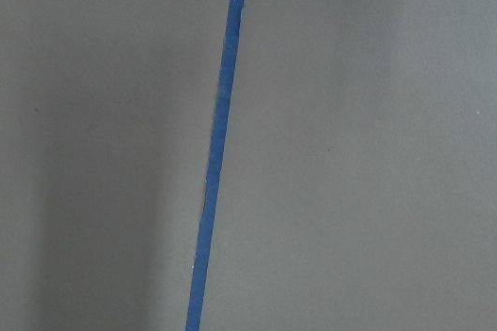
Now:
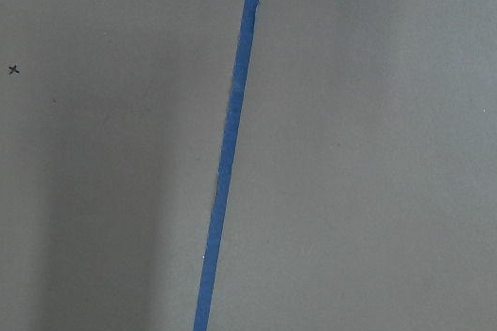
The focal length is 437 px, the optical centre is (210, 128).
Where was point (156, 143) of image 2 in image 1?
[141, 151]
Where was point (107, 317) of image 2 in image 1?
[96, 329]
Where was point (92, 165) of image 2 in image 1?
[76, 176]
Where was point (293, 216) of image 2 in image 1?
[283, 223]
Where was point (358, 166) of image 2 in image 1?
[349, 171]
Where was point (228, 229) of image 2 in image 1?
[217, 238]
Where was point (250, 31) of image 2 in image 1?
[236, 35]
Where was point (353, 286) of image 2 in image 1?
[347, 293]
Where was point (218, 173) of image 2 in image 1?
[206, 181]
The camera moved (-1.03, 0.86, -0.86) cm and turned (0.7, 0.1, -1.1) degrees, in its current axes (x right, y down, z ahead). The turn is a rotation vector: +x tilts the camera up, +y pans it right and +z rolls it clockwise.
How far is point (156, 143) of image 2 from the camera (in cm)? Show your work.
In image 1: (141, 151)
Lens distortion: small
With the camera's turn undone = (141, 151) rotated by (-0.7, -0.1, 1.1) degrees = (140, 155)
Disparity in x = 140 - 156 = -16 px
Pixels from centre = 140 - 210 = -70 px
Depth = (focal length · move right - pixels from centre · move ahead) / disparity = (437 · (-1.03) - (-70) · (-0.86)) / (-16) = (-450.11 - 60.2) / (-16) = -510.31 / (-16) = 31.9 cm
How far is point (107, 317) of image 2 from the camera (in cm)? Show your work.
In image 1: (96, 329)
Lens distortion: small
With the camera's turn undone = (96, 329) rotated by (-0.7, -0.1, 1.1) degrees = (91, 333)
Disparity in x = 91 - 107 = -16 px
Pixels from centre = 91 - 210 = -119 px
Depth = (focal length · move right - pixels from centre · move ahead) / disparity = (437 · (-1.03) - (-119) · (-0.86)) / (-16) = (-450.11 - 102.34) / (-16) = -552.45 / (-16) = 34.5 cm
